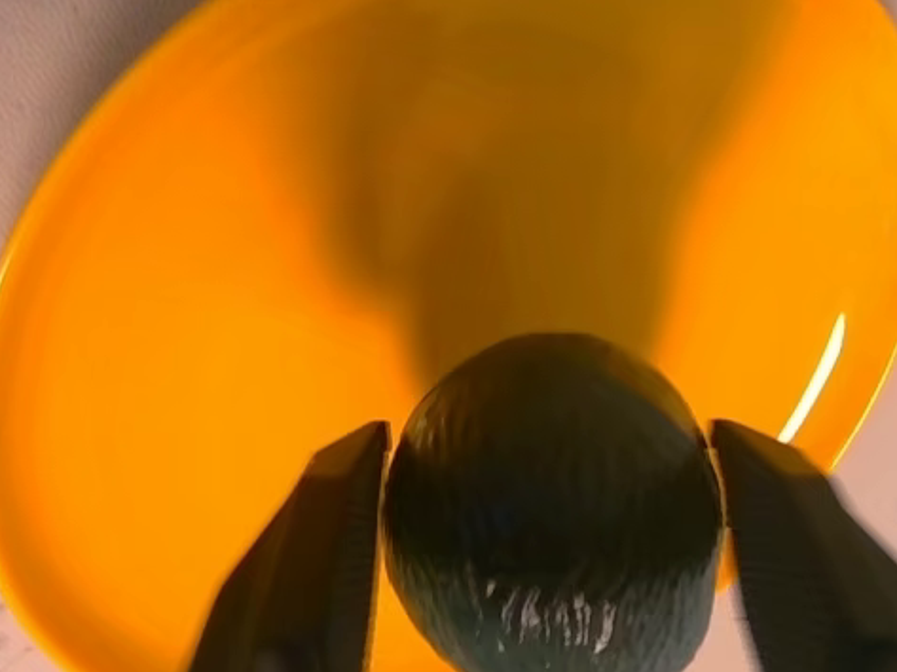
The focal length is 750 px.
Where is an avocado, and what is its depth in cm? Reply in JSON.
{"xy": [550, 511], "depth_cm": 10.4}
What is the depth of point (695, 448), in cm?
11.4
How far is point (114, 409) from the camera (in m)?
0.149
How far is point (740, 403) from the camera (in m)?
0.213
